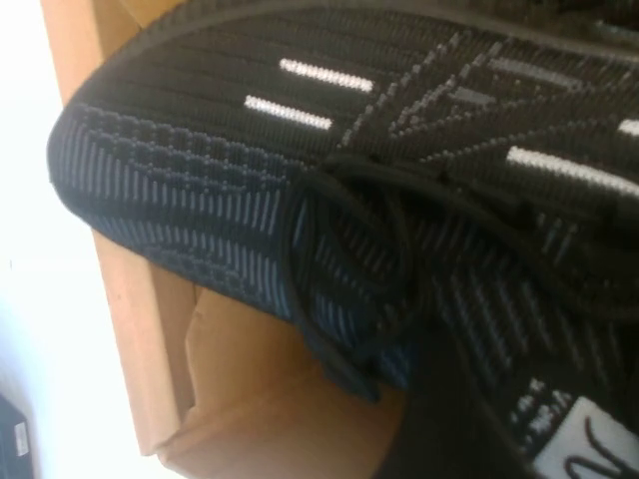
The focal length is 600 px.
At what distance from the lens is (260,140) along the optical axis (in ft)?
0.514

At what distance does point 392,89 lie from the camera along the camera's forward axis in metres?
0.145

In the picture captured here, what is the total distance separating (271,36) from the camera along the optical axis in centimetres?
15.9

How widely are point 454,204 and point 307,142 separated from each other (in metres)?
0.042

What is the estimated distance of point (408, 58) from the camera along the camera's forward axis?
14.2 cm

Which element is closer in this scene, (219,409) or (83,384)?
(219,409)

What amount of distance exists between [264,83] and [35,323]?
1.798 feet

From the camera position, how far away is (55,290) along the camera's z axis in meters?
0.575

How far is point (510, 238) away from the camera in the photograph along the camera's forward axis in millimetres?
128

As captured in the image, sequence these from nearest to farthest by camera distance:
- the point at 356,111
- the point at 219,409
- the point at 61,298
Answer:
1. the point at 356,111
2. the point at 219,409
3. the point at 61,298

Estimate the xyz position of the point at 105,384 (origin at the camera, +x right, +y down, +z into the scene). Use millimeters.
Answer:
(-184, 124, 543)

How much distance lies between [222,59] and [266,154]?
31 mm

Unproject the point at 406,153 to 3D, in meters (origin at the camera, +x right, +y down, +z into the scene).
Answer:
(0.023, -0.022, 0.141)

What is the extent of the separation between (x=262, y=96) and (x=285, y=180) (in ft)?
0.076

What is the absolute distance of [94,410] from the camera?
0.568 m

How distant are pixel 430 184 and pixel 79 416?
0.553m

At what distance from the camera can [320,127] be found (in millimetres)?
152

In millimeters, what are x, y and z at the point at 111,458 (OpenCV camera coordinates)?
(-186, 198, 564)

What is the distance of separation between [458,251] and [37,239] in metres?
0.535

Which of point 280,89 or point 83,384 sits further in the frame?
point 83,384

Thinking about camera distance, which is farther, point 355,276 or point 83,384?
point 83,384

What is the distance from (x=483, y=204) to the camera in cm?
13.1

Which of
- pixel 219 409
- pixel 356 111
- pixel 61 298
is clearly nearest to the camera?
pixel 356 111
